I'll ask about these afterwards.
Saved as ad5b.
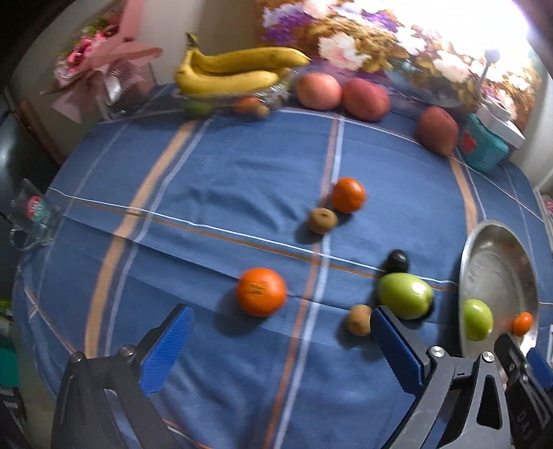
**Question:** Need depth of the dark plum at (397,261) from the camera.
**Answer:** 16.8cm

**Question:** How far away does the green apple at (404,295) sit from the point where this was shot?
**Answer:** 13.8cm

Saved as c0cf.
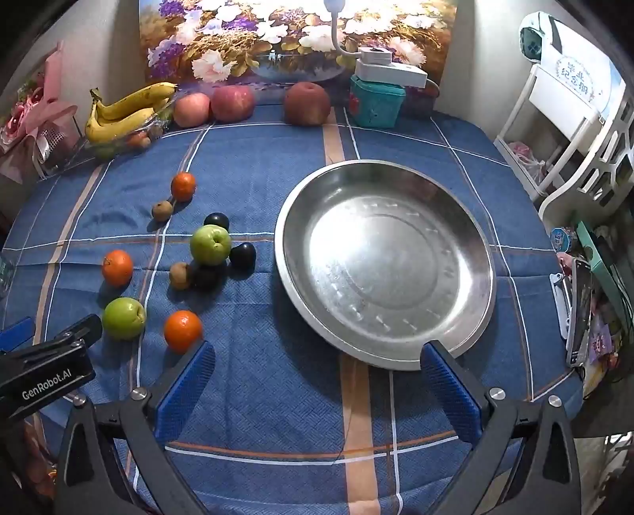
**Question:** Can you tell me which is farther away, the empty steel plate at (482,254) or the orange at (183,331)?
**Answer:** the empty steel plate

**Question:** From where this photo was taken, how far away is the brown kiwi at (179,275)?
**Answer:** 20.1cm

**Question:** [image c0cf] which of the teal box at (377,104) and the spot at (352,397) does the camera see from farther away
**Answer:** the teal box at (377,104)

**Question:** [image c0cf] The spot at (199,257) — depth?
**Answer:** 19.9cm

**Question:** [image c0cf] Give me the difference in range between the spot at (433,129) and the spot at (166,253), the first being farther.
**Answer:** 15.9cm

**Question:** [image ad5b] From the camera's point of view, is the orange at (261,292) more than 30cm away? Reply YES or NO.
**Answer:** NO

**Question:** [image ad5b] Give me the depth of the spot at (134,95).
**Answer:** 32.5cm

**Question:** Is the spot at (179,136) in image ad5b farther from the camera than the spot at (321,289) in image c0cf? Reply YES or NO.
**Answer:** YES

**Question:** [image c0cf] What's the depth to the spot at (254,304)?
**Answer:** 21.1cm

